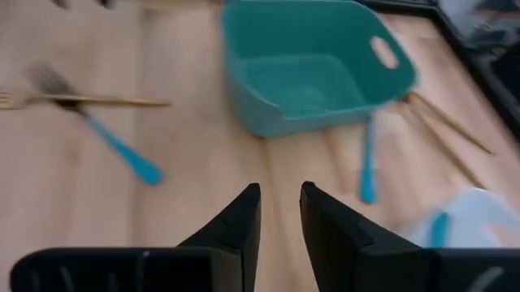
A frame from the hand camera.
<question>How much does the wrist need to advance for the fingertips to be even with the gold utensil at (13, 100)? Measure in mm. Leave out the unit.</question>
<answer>158</answer>
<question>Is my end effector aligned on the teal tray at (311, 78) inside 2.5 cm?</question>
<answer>no</answer>
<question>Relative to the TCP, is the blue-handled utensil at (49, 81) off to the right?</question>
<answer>no</answer>
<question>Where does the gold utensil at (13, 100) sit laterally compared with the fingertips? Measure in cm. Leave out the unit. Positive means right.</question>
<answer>-25.0</answer>
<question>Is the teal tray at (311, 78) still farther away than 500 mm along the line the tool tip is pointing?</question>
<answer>no</answer>
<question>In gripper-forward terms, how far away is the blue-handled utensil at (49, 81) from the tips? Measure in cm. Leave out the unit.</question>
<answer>18.3</answer>
